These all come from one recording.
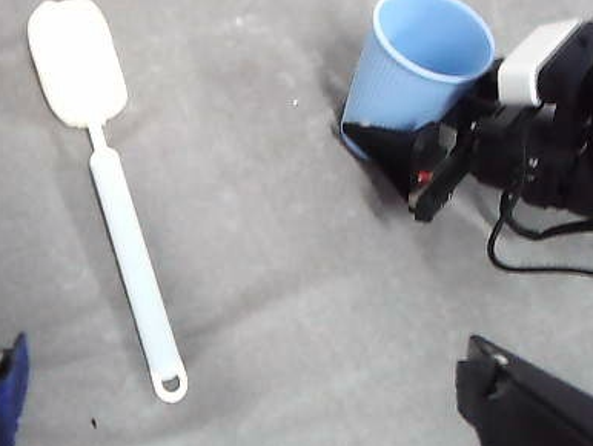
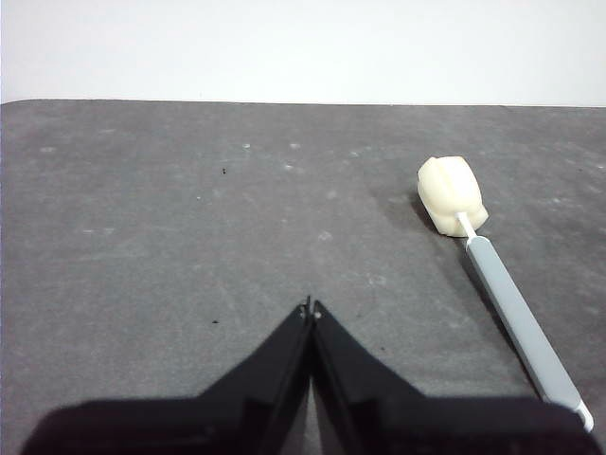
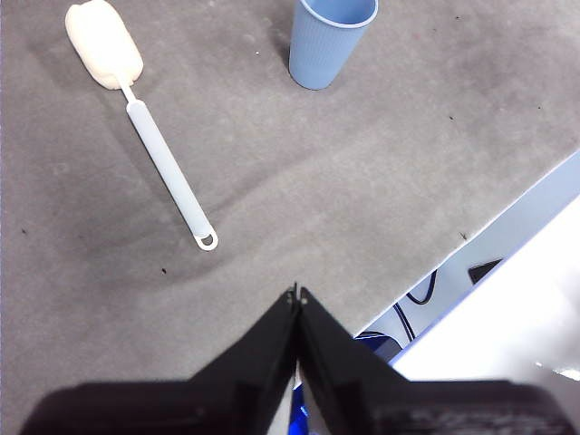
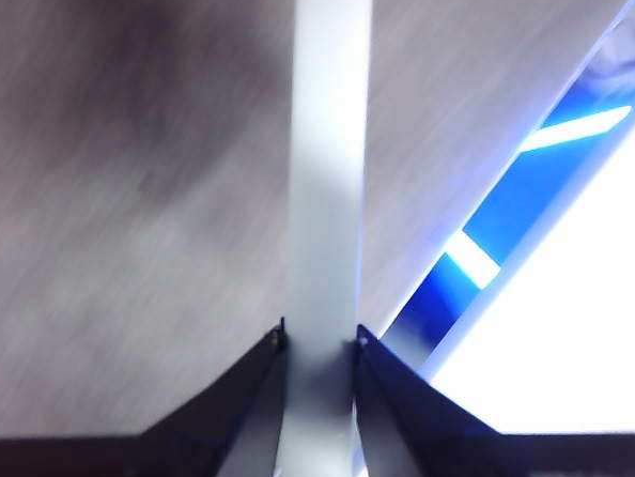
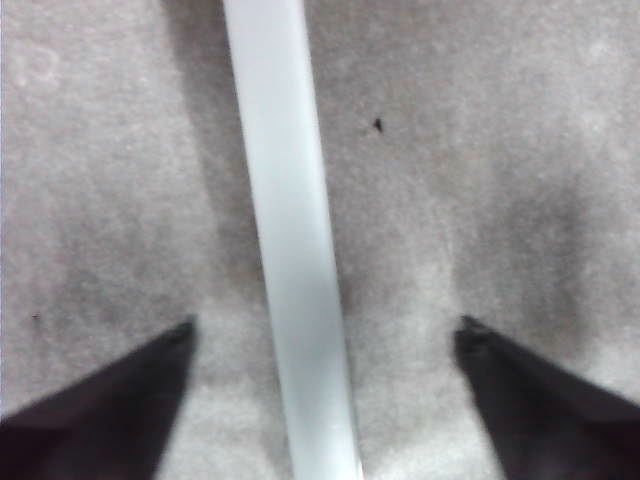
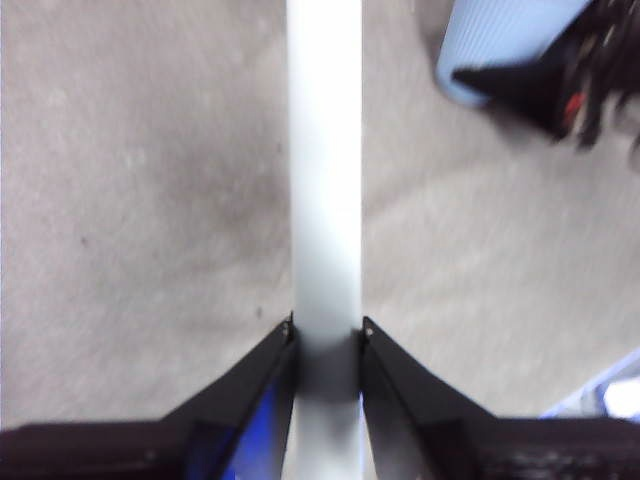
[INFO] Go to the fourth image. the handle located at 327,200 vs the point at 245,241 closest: The handle located at 327,200.
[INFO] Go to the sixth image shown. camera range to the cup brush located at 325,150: 11.1 cm.
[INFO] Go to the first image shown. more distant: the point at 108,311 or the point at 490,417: The point at 108,311.
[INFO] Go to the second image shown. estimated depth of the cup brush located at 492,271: 32.5 cm.
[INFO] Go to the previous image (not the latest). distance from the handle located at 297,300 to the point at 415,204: 4.7 cm.
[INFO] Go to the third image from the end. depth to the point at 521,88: 24.3 cm.
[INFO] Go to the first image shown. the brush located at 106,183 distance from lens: 43.4 cm.
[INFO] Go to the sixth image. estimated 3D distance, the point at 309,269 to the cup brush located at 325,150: 3.0 cm.
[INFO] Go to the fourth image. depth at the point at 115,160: 25.1 cm.
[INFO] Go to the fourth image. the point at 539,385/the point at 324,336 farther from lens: The point at 539,385.
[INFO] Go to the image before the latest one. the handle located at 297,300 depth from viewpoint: 11.8 cm.
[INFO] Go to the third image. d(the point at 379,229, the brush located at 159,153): 23.6 cm.
